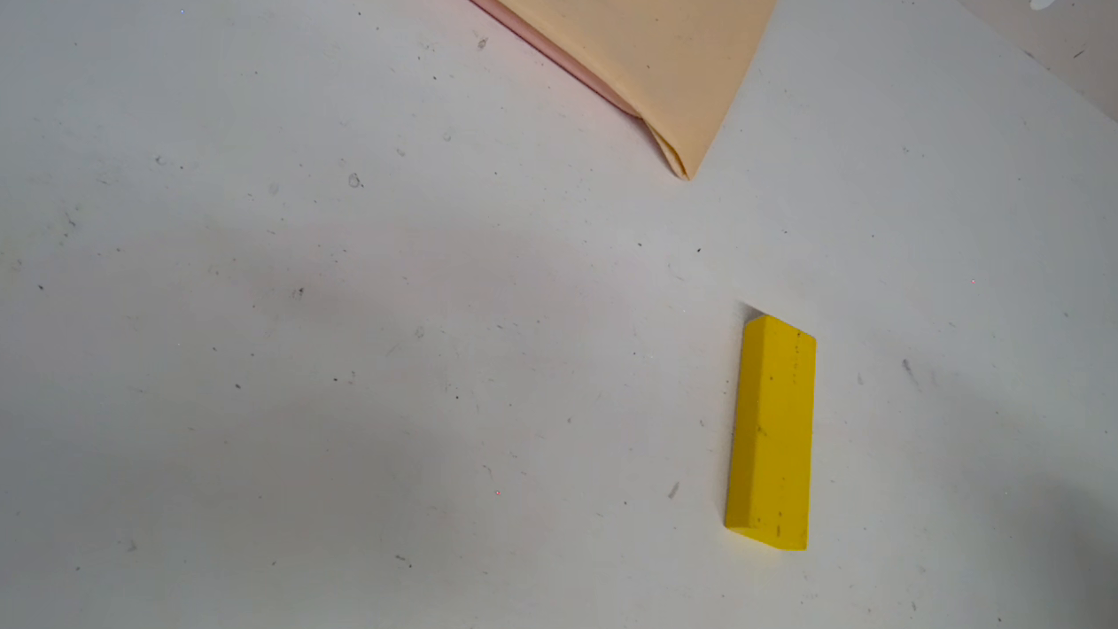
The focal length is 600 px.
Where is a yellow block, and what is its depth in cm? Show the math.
Pixel: (776, 370)
Opposite edges: (765, 543), (777, 320)
Apparent span = √((777 − 765)² + (543 − 320)²) = 223 px
True span ≈ 9.2 cm
Distance from the camera = focal length × true span ÷ apparent span = 600 × 9.2 ÷ 223 = 24.8 cm
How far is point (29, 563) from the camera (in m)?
0.16
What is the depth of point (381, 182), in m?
0.23
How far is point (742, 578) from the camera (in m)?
0.24
